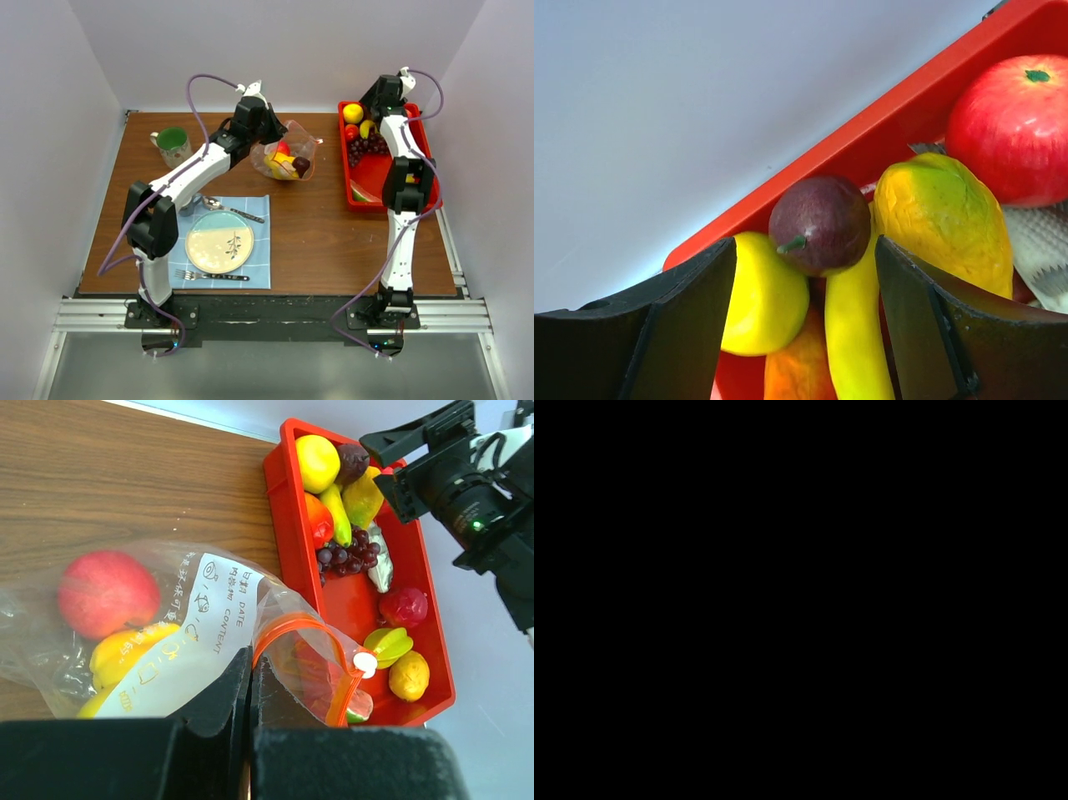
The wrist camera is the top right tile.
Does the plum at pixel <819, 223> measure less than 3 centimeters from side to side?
no
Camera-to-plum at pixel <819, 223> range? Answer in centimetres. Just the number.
15.8
